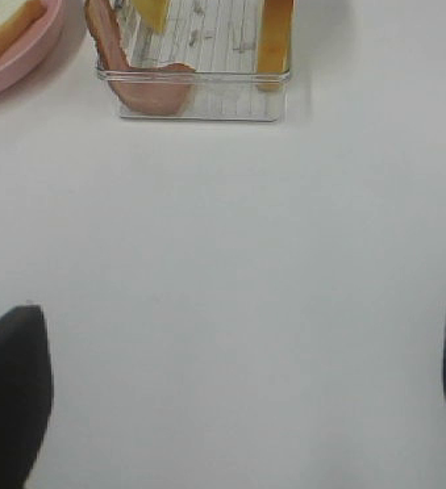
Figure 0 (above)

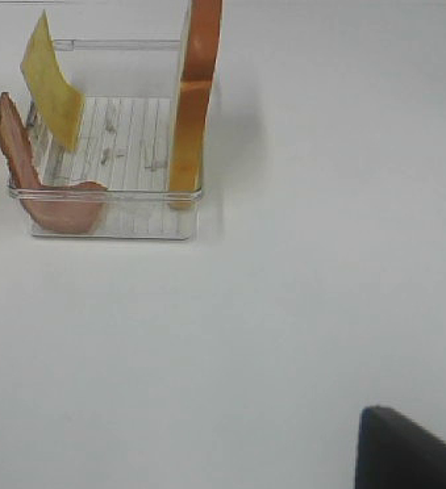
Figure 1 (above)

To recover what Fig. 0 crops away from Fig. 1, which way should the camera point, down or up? up
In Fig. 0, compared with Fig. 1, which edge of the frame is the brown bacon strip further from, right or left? left
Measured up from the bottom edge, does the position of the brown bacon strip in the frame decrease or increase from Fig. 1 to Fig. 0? increase
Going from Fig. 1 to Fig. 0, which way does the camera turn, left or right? left
